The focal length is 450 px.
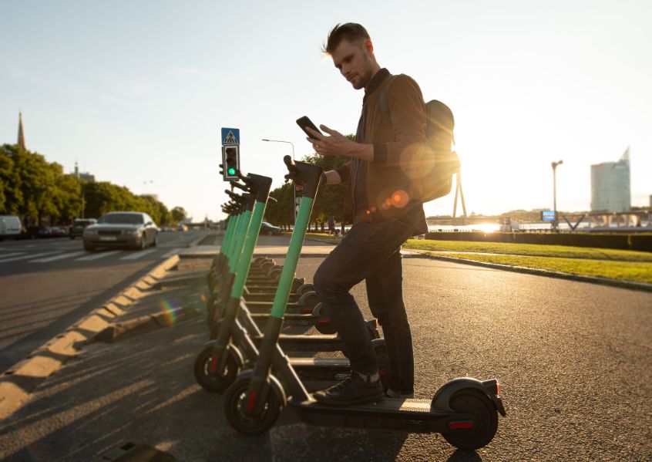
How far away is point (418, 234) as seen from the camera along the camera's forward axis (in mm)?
2354

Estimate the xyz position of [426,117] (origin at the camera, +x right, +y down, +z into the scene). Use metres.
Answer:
(0.52, -0.59, 2.33)

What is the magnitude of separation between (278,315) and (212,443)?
2.38 ft

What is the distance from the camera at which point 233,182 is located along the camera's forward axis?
3.55 metres

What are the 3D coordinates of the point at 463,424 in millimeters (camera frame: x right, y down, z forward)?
(663, 933, 2166)

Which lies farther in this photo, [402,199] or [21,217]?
[21,217]

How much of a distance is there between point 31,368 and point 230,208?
3.21m

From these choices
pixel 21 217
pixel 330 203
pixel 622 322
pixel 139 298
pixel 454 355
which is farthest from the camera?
pixel 21 217

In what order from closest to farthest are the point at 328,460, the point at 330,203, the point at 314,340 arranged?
the point at 328,460
the point at 314,340
the point at 330,203

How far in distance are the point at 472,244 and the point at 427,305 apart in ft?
63.3

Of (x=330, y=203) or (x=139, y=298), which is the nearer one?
(x=139, y=298)

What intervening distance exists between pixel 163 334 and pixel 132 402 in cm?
181

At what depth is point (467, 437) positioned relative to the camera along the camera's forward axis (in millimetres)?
2193

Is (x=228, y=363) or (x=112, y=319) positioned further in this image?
(x=112, y=319)

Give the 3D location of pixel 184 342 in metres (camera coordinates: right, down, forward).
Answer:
(-1.33, 1.05, 4.22)

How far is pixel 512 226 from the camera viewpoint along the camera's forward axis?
4081 centimetres

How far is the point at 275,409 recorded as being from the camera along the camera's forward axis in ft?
7.62

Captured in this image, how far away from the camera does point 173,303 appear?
6.46m

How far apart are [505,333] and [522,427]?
235cm

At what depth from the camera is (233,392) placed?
234cm

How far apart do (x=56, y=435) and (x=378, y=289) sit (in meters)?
1.89

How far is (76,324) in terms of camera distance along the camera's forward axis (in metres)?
4.68

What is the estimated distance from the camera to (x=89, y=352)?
3.94 metres
